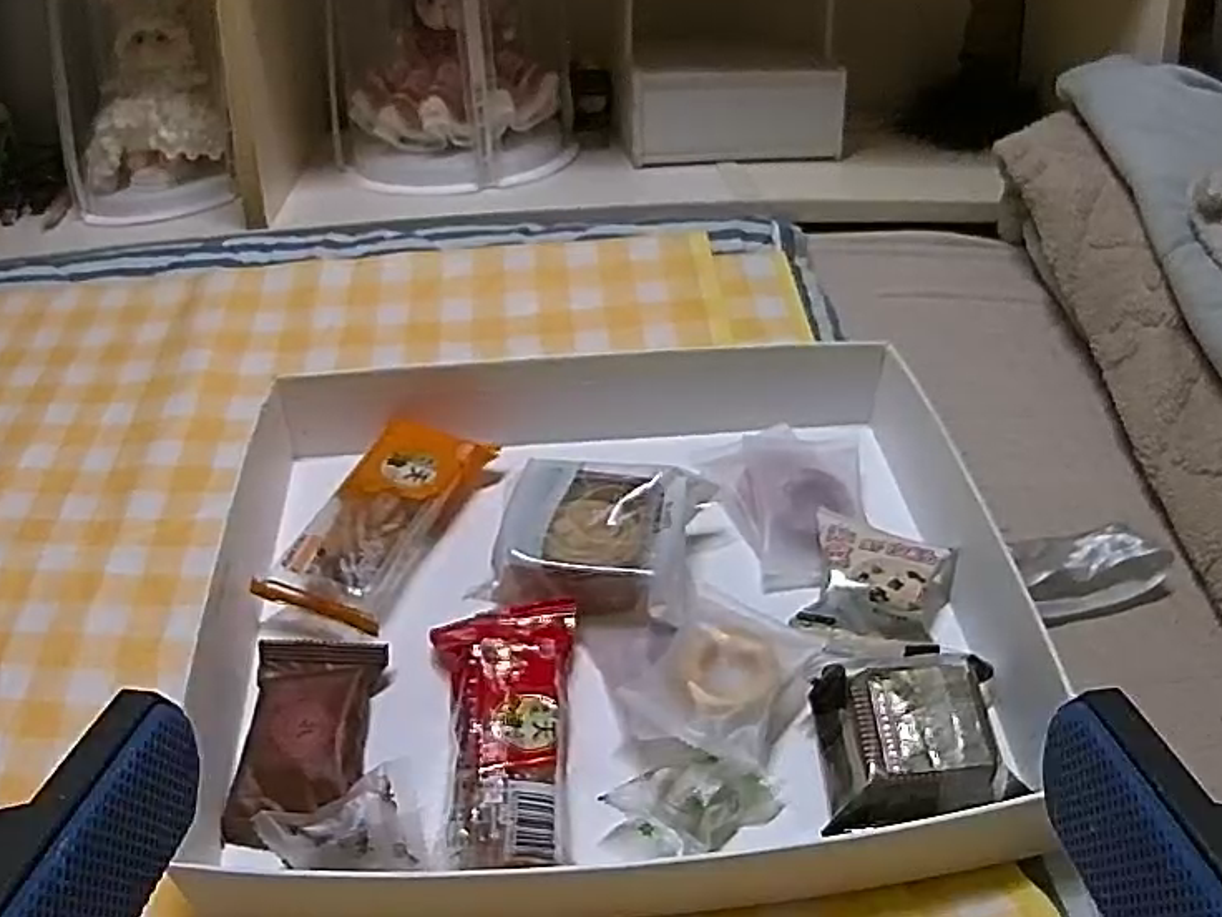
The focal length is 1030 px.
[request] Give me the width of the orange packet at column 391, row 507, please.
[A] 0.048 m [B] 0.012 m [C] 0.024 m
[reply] [A]
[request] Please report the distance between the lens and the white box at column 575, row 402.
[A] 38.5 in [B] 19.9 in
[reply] [B]
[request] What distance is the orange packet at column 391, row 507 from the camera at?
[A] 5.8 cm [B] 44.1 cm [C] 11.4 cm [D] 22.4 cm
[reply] [B]
